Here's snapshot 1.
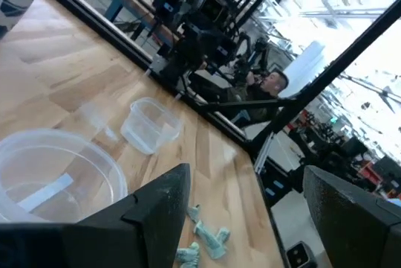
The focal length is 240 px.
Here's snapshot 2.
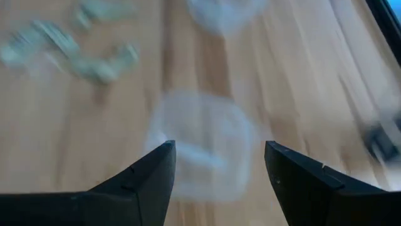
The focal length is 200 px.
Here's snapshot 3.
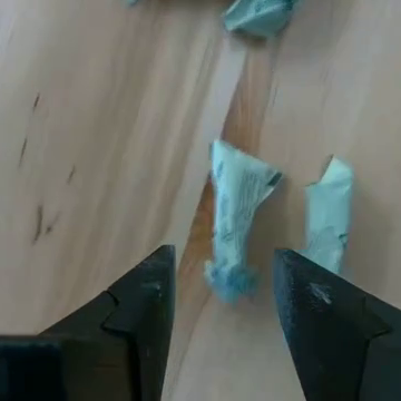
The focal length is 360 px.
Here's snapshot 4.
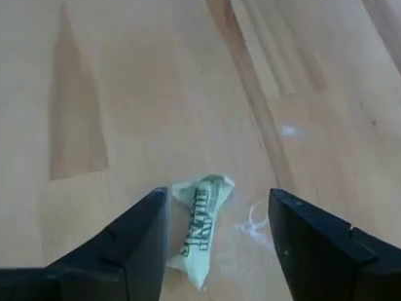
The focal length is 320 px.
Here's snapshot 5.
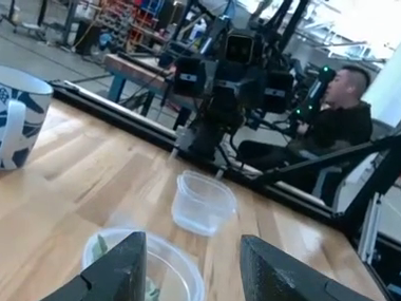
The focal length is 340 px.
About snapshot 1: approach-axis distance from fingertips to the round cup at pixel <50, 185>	11.3 cm
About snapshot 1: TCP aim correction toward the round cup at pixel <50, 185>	left 19.2 cm / down 7.5 cm
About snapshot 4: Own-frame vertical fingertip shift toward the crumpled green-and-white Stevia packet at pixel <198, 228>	down
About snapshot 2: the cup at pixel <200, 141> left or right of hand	left
